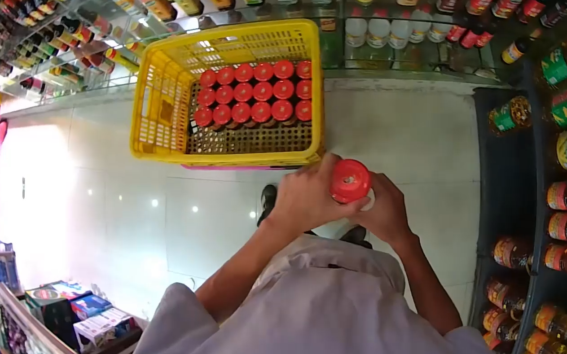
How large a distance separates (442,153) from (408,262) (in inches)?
43.71

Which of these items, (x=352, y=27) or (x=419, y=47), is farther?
(x=419, y=47)

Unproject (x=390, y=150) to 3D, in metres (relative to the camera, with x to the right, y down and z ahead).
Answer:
(0.567, -0.136, 1.393)

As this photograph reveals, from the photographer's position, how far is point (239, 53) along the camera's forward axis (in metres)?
0.813

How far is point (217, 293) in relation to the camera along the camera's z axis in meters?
0.382

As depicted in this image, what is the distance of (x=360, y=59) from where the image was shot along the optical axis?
45.40 inches

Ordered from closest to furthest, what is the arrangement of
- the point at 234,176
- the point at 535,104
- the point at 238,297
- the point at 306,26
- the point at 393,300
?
the point at 393,300, the point at 238,297, the point at 306,26, the point at 535,104, the point at 234,176

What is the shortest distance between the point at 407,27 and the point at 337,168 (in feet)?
2.471

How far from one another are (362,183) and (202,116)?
0.651m

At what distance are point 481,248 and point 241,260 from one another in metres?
1.309

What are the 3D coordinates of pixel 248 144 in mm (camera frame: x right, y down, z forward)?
(-127, -114, 980)

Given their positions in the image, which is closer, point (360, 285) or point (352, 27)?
point (360, 285)

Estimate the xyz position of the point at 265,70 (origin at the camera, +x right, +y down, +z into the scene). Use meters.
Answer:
(-0.063, -0.336, 0.833)

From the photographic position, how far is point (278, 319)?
0.908 feet

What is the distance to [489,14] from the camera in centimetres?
62.8

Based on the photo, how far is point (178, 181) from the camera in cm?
161.2

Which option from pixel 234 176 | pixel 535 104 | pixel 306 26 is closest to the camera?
pixel 306 26

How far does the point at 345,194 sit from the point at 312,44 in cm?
42.4

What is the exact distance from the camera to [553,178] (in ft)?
2.175

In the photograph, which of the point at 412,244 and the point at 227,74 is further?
the point at 227,74

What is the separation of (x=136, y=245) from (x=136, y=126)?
4.483 feet

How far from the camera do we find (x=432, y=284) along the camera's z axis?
39.2 centimetres

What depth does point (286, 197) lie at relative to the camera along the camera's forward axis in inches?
15.73
